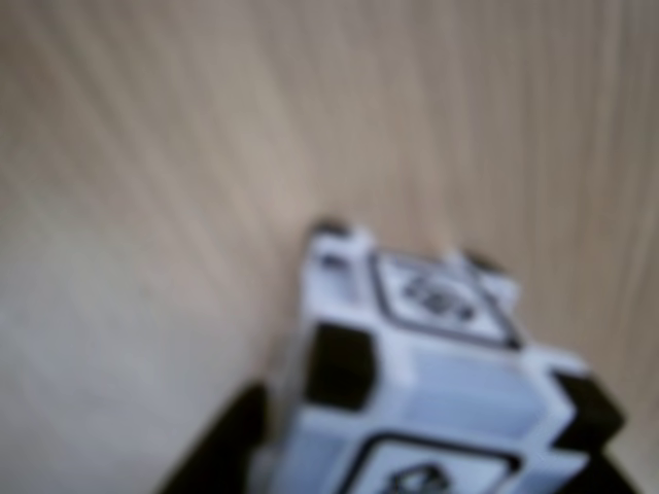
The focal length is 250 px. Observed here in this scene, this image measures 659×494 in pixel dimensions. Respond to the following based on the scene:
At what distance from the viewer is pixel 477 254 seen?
0.092 m

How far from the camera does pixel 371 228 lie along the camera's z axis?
0.280 ft

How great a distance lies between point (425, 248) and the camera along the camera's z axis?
89 mm

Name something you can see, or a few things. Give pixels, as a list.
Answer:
- single cube [434, 360]
